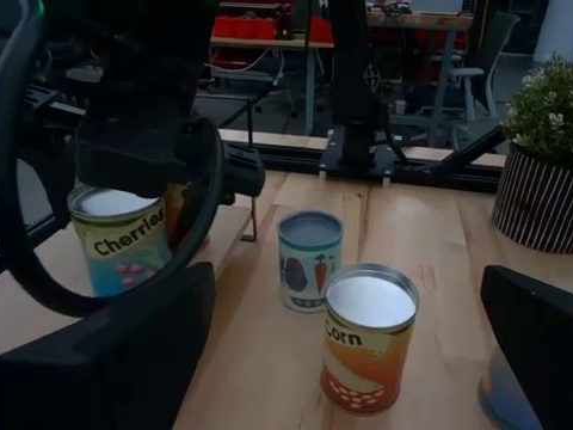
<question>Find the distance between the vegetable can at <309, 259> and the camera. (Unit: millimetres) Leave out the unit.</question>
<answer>361</answer>
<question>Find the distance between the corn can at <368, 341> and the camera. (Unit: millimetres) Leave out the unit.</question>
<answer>260</answer>
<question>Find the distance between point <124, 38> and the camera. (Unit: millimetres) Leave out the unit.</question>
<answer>216</answer>
